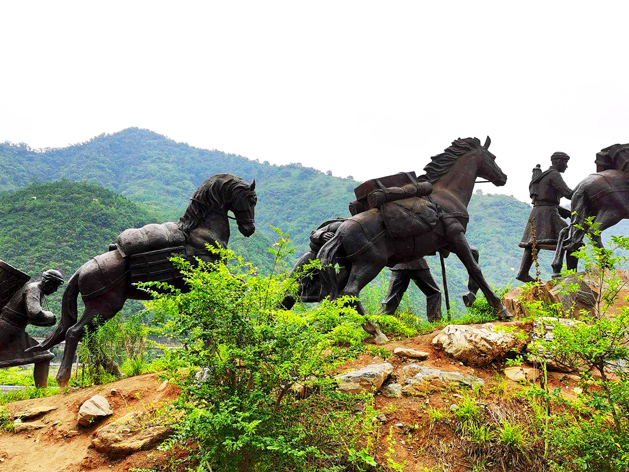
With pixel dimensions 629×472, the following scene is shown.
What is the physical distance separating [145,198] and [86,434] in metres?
50.3

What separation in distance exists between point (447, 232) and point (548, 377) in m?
2.38

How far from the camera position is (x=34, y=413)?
5.47 metres

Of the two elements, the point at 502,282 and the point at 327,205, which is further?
the point at 327,205

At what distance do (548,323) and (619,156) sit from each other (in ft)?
17.9

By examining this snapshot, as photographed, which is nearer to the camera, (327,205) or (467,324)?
(467,324)

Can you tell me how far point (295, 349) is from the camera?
11.6ft

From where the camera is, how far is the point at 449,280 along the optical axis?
34067 millimetres

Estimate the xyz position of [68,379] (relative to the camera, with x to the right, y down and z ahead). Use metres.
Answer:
(-2.96, 1.74, 6.34)

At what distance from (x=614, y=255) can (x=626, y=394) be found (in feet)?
3.38

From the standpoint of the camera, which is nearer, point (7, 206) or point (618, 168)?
point (618, 168)

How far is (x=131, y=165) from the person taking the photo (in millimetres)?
72938

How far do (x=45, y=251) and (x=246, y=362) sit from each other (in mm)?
25191

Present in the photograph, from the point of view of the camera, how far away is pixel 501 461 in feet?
13.1

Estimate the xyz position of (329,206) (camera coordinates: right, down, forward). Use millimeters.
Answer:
(1482, -2854, 48969)

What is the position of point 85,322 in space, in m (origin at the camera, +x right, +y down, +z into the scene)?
(-2.78, 1.06, 6.38)

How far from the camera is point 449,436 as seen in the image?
433cm

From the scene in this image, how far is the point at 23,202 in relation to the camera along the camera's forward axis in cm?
3017

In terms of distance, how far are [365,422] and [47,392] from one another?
14.7 feet

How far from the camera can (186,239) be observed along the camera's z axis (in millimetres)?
6603

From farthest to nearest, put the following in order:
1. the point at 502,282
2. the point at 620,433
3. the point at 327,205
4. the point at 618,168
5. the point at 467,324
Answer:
1. the point at 327,205
2. the point at 502,282
3. the point at 618,168
4. the point at 467,324
5. the point at 620,433

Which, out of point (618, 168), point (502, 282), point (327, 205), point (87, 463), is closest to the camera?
point (87, 463)

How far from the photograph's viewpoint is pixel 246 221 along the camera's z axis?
6.82 metres
